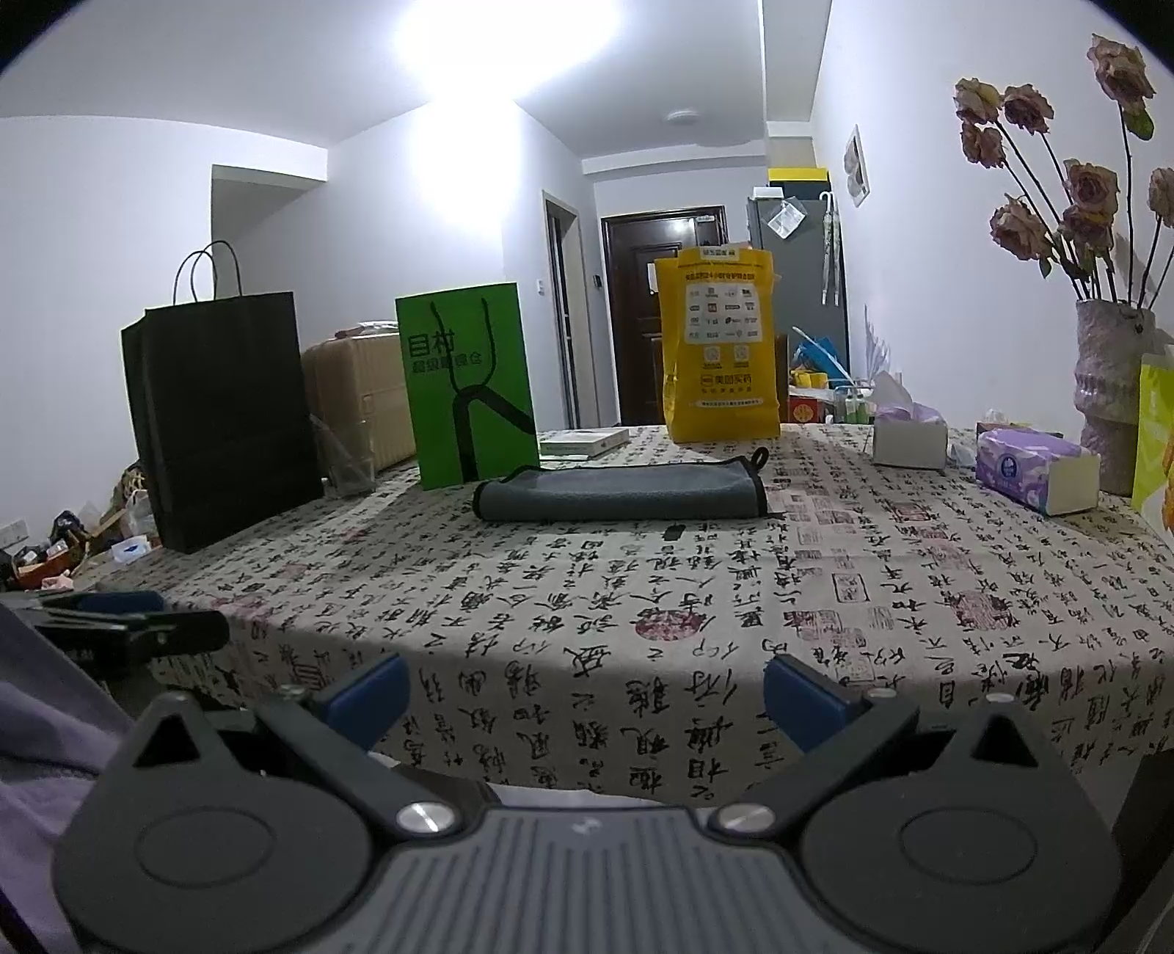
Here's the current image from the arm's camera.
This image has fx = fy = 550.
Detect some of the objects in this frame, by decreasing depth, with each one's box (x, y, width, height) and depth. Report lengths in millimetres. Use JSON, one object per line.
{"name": "brown door", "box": [602, 206, 124, 219], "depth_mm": 4555}
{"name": "gray refrigerator", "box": [748, 198, 105, 174], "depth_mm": 2814}
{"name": "white book", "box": [539, 427, 91, 33], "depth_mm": 802}
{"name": "yellow plastic bag", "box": [655, 247, 125, 196], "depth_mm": 790}
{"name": "green paper bag", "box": [395, 283, 144, 206], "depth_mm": 683}
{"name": "white tissue box", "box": [872, 418, 77, 52], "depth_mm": 596}
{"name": "black paper bag", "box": [122, 292, 200, 261], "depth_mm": 584}
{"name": "dark gray folded mat", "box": [473, 448, 296, 74], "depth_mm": 489}
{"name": "purple tissue box", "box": [976, 429, 124, 86], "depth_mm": 390}

